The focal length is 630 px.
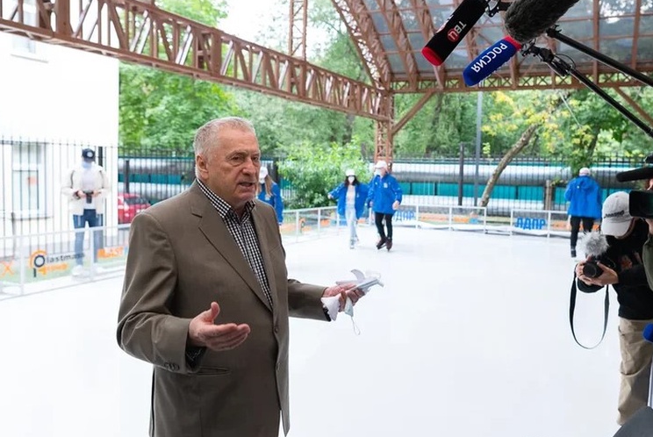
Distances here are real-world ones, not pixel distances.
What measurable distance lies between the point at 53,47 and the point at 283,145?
1932 cm

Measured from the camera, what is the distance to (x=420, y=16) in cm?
1607

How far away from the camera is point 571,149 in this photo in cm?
2171

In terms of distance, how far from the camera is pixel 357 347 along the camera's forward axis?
19.1ft

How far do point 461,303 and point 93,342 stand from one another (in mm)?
4342

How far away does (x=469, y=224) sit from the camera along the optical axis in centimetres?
1680

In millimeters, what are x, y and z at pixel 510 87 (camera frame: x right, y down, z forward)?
(4970, -3546, 16886)

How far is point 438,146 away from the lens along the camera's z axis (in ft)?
114

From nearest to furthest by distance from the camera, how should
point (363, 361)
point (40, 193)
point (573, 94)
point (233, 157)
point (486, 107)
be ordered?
point (233, 157)
point (363, 361)
point (40, 193)
point (573, 94)
point (486, 107)

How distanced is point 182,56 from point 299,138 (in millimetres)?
23685

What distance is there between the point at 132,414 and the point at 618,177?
10.9ft

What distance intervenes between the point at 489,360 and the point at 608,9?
1196 cm

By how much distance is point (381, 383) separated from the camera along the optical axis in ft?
16.0

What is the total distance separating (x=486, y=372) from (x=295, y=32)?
30.6 metres

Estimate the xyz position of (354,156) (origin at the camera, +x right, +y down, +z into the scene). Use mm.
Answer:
(872, -1948, 19769)

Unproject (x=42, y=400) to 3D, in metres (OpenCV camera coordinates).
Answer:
(-1.96, 1.26, 4.39)

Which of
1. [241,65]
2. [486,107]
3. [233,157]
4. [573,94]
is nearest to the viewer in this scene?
[233,157]

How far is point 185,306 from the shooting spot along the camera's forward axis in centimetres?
193

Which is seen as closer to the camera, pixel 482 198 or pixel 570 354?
pixel 570 354

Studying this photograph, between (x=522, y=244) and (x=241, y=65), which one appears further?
(x=522, y=244)

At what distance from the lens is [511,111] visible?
29.8 metres

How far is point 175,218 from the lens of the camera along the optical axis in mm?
1933

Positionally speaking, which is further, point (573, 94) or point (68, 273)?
point (573, 94)
